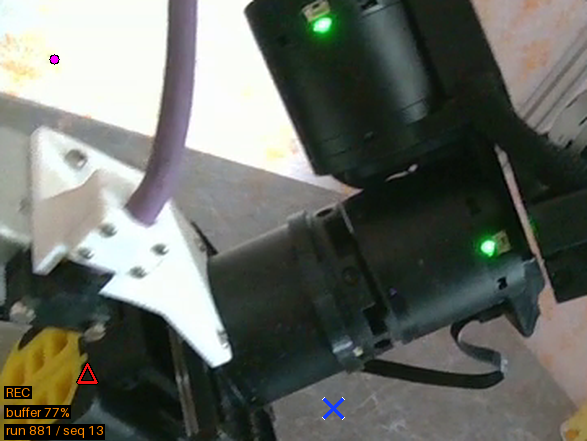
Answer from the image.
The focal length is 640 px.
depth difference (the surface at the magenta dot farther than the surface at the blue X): 114 mm
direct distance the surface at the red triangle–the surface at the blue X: 316 mm
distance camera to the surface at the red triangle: 207 mm
